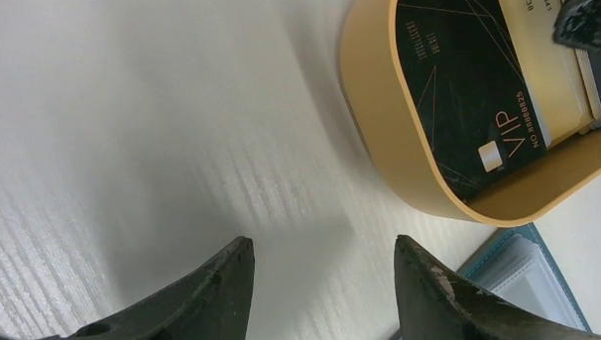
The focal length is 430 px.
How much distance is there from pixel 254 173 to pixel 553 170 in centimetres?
12.0

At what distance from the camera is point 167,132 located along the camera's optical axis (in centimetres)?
14.3

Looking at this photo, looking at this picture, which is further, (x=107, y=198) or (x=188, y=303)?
(x=107, y=198)

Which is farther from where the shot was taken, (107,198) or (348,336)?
(348,336)

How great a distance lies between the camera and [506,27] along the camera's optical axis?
16.9 centimetres

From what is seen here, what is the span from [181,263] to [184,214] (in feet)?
0.05

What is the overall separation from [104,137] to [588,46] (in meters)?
0.15

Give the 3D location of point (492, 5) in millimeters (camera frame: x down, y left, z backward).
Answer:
(-65, -76, -167)

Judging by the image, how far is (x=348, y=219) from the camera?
0.543 feet

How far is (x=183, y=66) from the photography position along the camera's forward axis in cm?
14.6

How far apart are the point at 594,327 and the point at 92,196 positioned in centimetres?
24.8

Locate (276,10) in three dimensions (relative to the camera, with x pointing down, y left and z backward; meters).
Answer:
(-0.057, 0.008, -0.157)

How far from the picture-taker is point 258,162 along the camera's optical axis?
154 millimetres

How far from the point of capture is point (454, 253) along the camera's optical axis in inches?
7.22

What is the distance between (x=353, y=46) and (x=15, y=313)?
0.434ft

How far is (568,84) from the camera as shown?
18.2cm

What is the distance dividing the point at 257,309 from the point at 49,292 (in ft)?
0.21

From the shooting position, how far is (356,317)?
0.17 meters

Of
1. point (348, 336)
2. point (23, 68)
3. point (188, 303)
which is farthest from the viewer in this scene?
point (348, 336)

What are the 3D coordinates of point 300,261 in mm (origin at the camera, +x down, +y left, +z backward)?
(34, 0, -158)

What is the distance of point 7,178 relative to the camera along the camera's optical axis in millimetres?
128

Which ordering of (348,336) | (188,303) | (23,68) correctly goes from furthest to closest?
(348,336)
(23,68)
(188,303)

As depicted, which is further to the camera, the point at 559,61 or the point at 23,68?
the point at 559,61
